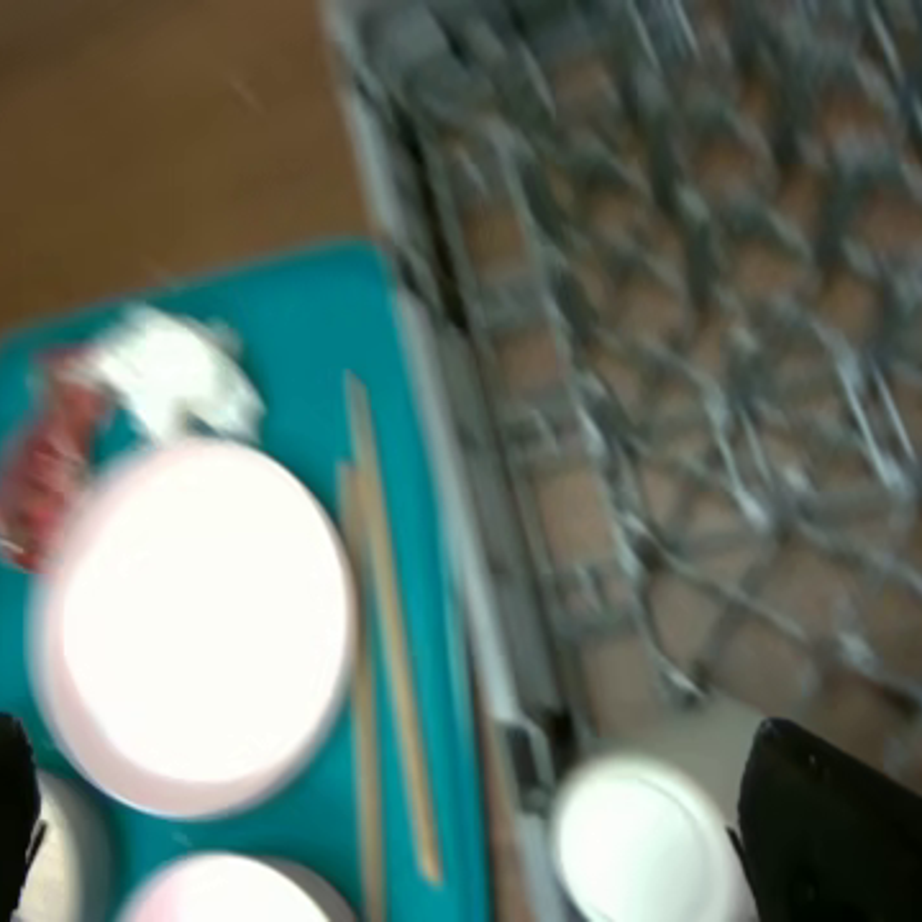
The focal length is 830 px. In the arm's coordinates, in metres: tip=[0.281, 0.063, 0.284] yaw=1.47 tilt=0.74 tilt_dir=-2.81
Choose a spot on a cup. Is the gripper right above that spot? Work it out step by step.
Cup: at (649, 833)
Going straight down, the gripper lands at: (626, 686)
Error right in the picture ≈ 0.015 m
Error up in the picture ≈ -0.039 m
Picture right, in the arm's axes = (cos(yaw), sin(yaw)) = (cos(1.47), sin(1.47)) = (0.101, 0.995)
Picture up, in the arm's axes = (-sin(yaw), cos(yaw)) = (-0.995, 0.101)
Move = error right * picture right + error up * picture up = 0.015 * (0.101, 0.995) + (-0.039) * (-0.995, 0.101) = (0.040, 0.011) m
Target = tip + move = (0.281, 0.063) + (0.040, 0.011) = (0.321, 0.074) m
Length of the move = sqrt(0.040^2 + 0.011^2) = 0.041 m
Lined up (within 0.02 m)? 0.041 >= 0.02, so no
